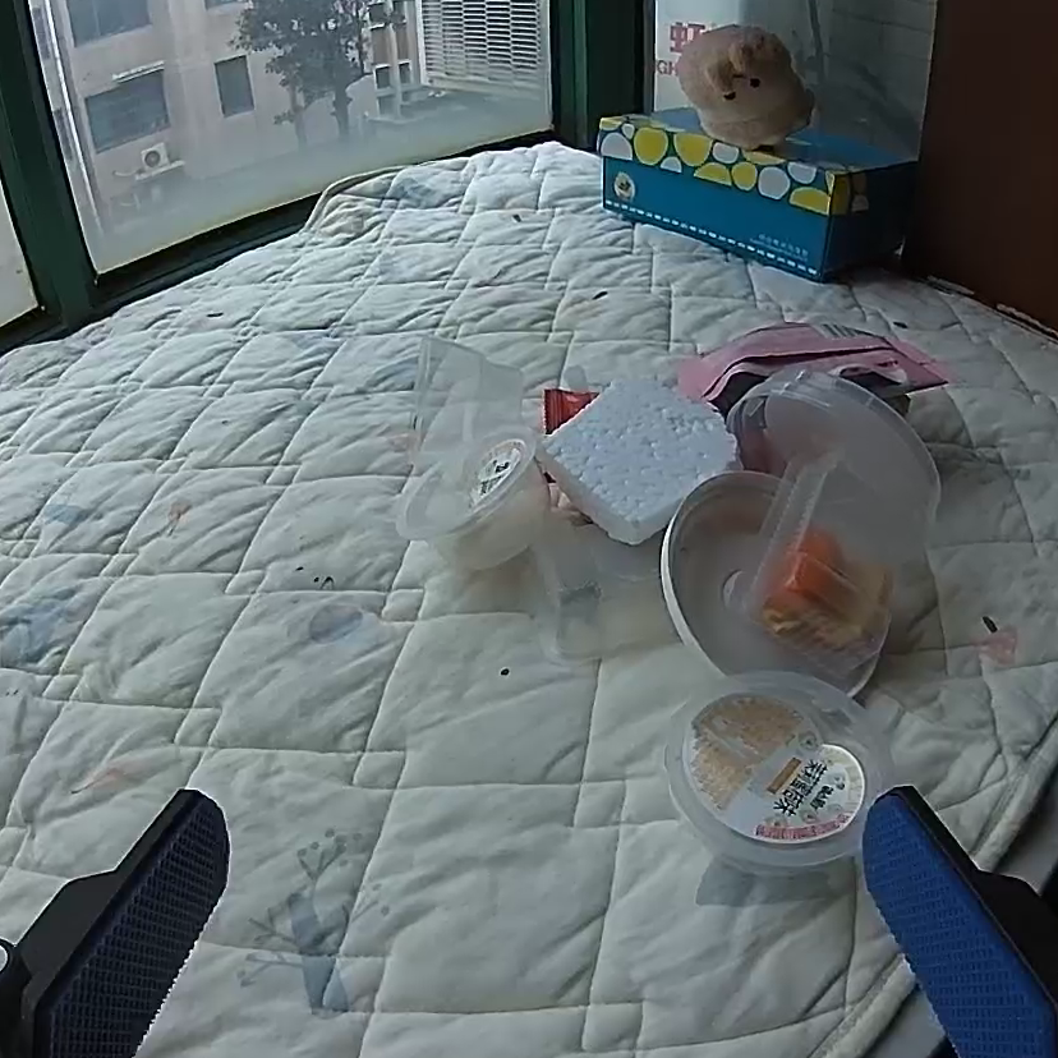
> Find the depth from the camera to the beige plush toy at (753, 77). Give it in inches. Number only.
17.3
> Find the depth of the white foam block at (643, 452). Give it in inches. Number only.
11.9
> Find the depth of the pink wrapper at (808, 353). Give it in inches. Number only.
13.5
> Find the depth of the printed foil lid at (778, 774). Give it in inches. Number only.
8.8
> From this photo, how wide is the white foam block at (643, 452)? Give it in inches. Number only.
2.7
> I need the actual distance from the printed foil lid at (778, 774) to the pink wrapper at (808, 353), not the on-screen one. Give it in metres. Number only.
0.210
